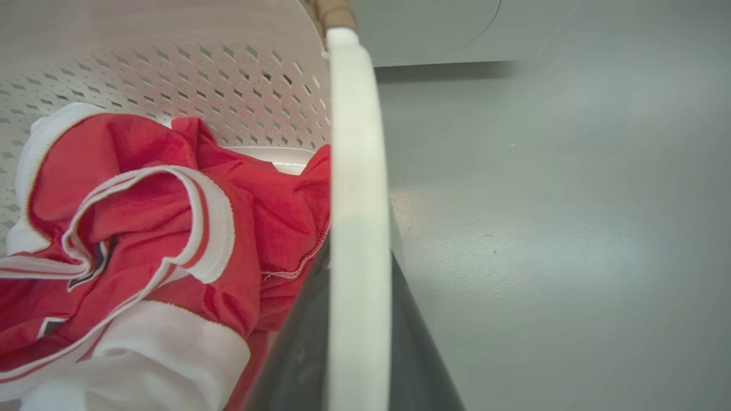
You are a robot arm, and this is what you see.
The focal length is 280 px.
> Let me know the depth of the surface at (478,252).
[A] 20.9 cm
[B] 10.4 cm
A
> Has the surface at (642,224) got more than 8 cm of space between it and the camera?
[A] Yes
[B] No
A
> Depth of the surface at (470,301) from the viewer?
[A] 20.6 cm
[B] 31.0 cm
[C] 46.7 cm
A
